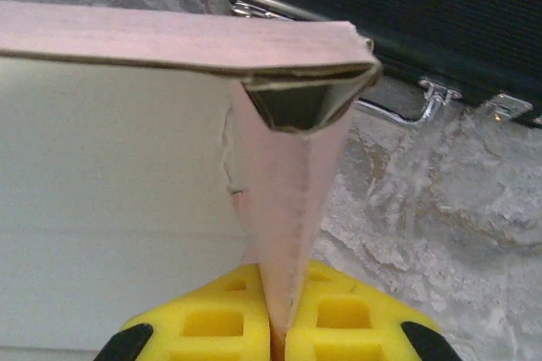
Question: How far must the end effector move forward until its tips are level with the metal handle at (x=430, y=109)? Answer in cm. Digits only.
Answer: 22.3

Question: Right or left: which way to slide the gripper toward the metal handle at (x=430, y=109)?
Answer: right

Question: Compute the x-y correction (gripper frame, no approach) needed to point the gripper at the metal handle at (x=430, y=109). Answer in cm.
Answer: 13.2 to the right; 3.7 down

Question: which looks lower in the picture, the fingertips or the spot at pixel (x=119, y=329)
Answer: the spot at pixel (x=119, y=329)

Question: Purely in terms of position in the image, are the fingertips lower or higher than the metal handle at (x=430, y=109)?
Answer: lower

